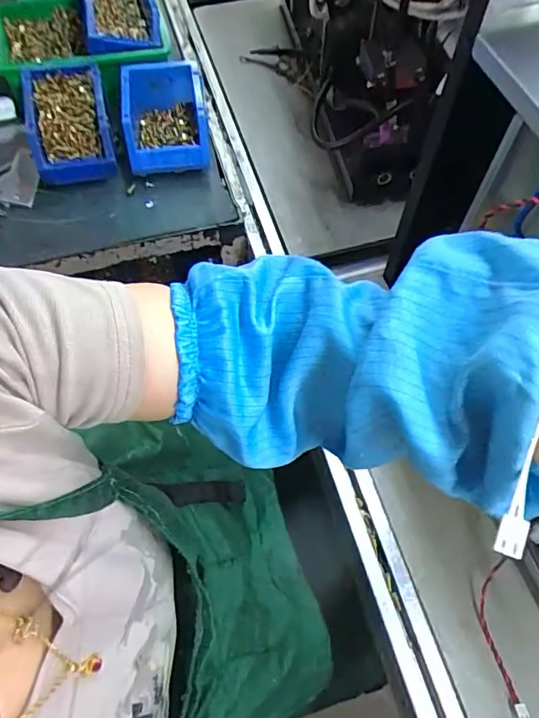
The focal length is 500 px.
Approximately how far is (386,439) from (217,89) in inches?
28.30

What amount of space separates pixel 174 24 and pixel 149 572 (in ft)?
2.997

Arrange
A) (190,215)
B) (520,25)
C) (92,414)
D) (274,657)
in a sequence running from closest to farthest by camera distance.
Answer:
(92,414) < (520,25) < (274,657) < (190,215)

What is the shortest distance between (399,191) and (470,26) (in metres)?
0.317

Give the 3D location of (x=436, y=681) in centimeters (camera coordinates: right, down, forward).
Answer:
(15.2, 29.3, 45.6)

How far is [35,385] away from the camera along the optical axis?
0.226m

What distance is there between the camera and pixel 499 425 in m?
0.197

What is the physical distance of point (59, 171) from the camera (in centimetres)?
64.9

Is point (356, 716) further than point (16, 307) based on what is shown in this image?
Yes

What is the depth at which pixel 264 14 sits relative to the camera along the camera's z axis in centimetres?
86.0

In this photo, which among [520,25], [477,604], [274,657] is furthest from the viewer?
[274,657]

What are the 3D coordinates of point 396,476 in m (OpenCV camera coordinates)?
(0.134, 0.124, 0.531)

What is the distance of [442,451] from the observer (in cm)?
21.6

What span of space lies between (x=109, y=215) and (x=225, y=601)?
1.612ft

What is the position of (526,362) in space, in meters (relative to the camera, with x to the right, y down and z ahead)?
(0.095, 0.001, 0.186)

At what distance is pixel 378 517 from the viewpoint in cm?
52.1

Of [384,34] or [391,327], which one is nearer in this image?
[391,327]

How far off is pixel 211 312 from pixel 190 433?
338 mm

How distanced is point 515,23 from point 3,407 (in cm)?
43.2

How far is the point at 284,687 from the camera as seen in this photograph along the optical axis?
544mm

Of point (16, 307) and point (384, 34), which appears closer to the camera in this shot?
point (16, 307)

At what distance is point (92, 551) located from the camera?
0.833 ft

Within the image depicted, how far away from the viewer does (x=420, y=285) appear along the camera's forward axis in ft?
0.774
